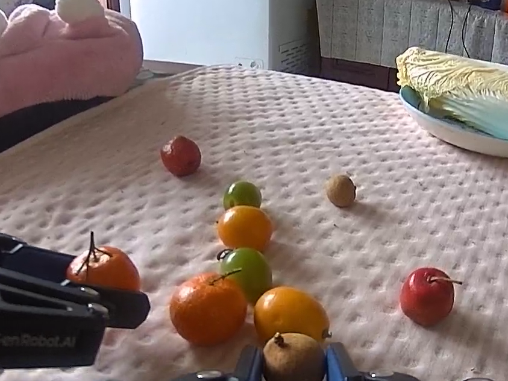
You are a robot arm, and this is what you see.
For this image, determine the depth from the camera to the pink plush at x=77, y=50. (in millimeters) 444 millimeters
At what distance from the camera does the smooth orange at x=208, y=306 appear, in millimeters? 211 millimeters
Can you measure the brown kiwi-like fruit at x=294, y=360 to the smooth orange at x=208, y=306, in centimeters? 9 centimeters
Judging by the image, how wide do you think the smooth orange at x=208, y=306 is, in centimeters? 4 centimeters
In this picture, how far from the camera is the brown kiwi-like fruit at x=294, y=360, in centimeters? 13 centimeters
